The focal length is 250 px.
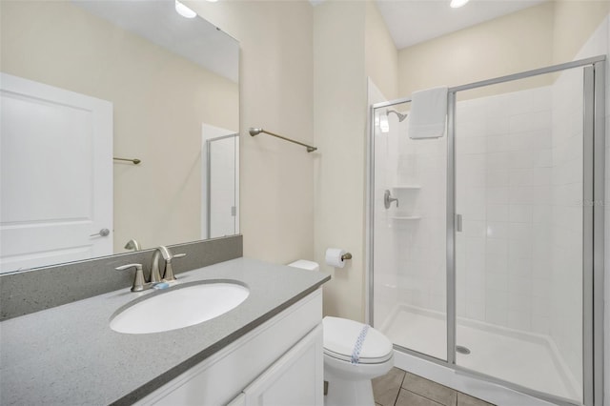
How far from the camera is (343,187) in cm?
186

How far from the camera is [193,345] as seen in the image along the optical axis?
0.54m

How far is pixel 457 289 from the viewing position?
172 cm

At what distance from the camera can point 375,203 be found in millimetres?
1878

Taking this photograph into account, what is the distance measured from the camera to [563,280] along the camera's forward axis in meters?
1.56

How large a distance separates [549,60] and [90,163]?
10.1ft

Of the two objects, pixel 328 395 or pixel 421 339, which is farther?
pixel 421 339

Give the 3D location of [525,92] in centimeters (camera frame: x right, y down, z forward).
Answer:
(163, -81, 185)

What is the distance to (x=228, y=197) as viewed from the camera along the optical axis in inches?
51.1

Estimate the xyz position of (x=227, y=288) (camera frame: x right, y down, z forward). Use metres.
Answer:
(-0.30, 0.33, 0.98)

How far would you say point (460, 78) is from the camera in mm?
2301

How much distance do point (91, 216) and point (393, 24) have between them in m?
2.55

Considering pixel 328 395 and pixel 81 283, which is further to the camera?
pixel 328 395

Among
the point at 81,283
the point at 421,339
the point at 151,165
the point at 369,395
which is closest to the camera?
the point at 81,283

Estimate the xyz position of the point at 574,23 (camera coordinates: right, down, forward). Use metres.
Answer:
(1.70, -1.13, 1.58)

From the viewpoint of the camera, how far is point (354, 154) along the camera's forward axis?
1812 millimetres

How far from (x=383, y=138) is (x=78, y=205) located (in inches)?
72.6

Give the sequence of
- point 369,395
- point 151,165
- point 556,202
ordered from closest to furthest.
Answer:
point 151,165 < point 369,395 < point 556,202

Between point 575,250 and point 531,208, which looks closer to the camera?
point 575,250

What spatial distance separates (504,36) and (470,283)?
2.09 m

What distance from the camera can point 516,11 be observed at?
6.79ft

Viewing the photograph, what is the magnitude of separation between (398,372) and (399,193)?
1332mm

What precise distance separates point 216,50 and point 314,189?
1101 mm
